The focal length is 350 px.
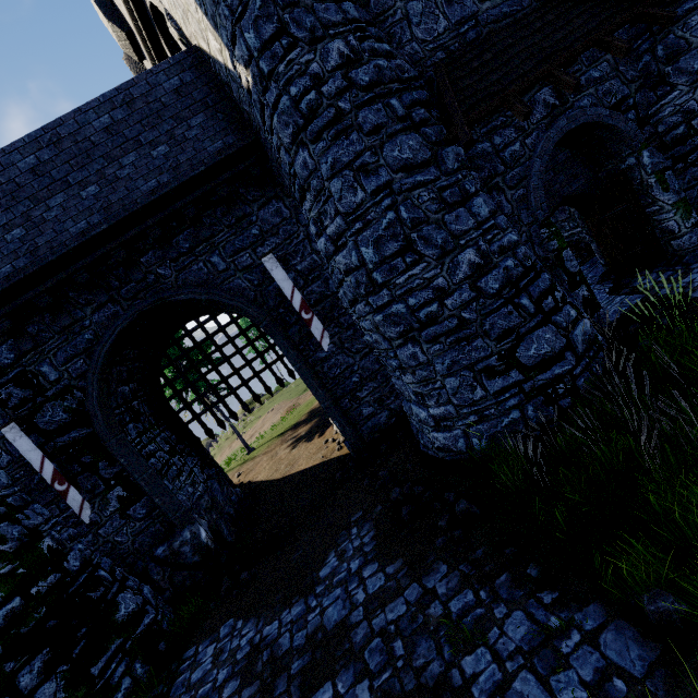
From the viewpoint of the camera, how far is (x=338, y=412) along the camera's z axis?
9914 mm

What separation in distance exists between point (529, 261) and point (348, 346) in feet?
16.9

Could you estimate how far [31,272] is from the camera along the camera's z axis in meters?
7.97

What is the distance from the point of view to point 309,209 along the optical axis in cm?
719

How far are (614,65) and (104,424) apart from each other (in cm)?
1451

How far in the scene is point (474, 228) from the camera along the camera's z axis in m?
6.14

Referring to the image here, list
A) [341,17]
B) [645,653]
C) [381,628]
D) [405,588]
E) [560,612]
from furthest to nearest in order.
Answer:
[341,17] > [405,588] > [381,628] > [560,612] > [645,653]

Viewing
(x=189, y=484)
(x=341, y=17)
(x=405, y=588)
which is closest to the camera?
(x=405, y=588)

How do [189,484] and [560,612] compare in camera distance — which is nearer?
[560,612]

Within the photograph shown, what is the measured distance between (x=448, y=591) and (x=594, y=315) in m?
6.41

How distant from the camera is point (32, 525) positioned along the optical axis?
6.71 m

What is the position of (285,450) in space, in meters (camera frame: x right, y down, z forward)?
(-2.86, 4.58, 15.66)

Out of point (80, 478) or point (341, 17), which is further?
point (80, 478)

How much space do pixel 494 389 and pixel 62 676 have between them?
882 cm

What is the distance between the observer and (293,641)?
18.2 feet

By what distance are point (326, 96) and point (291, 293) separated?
4.21 meters

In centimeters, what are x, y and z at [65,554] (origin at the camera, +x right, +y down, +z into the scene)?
(-565, 411, 697)

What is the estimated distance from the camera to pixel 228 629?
681 cm

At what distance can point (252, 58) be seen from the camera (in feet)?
20.5

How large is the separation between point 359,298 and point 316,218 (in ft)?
6.07

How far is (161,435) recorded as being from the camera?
11438 mm

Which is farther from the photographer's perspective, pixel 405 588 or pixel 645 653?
pixel 405 588

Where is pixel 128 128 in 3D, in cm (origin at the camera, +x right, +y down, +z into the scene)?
(-525, -525, 830)
